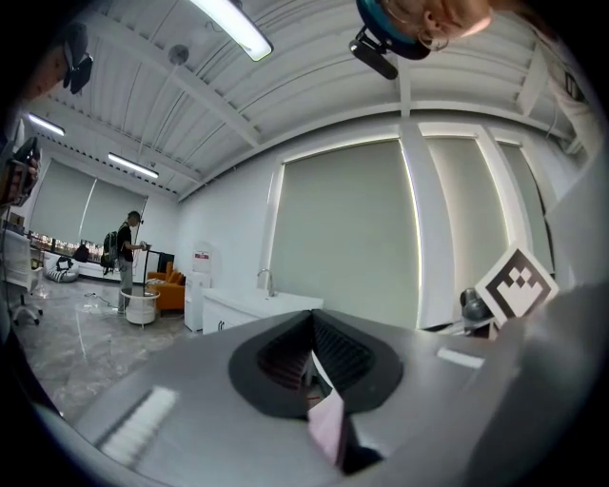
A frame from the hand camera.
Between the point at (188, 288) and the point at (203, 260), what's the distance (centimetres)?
I'd say 46.6 centimetres.
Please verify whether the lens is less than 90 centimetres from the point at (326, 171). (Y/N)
N
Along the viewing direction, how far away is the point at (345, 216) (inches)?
Its depth is about 53.4 inches.
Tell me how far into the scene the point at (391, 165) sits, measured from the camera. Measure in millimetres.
That's 1246 millimetres.
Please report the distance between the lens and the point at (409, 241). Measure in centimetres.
It's 106.4 centimetres away.
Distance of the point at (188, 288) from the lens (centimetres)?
That's 162.2 centimetres.
